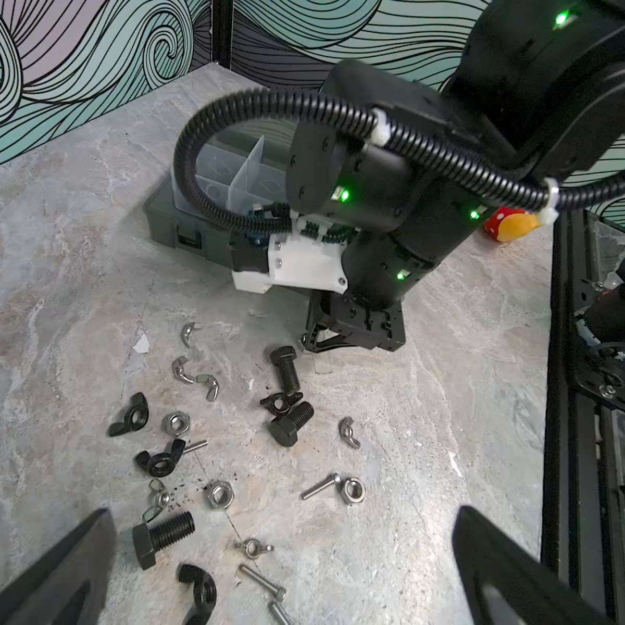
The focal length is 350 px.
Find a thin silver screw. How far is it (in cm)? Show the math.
Location: (332, 480)
Endpoints: (301, 494), (340, 476)
Span in pixels = sqrt((340 - 301)^2 + (494 - 476)^2) = 43 px
True span: about 3.6 cm
Depth = focal length * true span / span in pixels = 350 * 3.6 / 43 = 29.3 cm
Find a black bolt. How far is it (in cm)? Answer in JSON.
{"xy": [151, 539], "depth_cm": 24.7}
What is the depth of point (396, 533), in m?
0.287
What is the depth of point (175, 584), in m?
0.246
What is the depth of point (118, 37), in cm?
55.5
